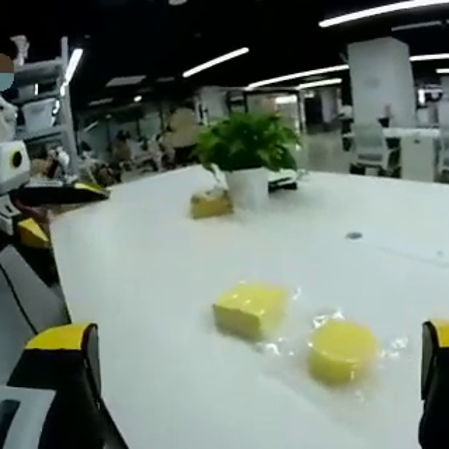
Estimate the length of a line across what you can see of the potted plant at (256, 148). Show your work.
Actual size ≈ 25.6 cm
Edge pixels: (225, 173), (287, 125)
Size in pixels = sqrt((287 - 225)^2 + (173 - 125)^2) = 78 px
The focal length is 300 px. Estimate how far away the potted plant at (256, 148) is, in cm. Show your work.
Depth = focal length * actual size / size in pixels = 300 * 25.6 / 78 = 98.5 cm
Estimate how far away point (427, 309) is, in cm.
36.5
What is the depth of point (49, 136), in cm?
189.3
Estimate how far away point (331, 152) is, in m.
5.709
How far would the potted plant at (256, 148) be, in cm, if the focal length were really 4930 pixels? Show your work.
Depth = focal length * actual size / size in pixels = 4930 * 25.6 / 78 = 1618.1 cm
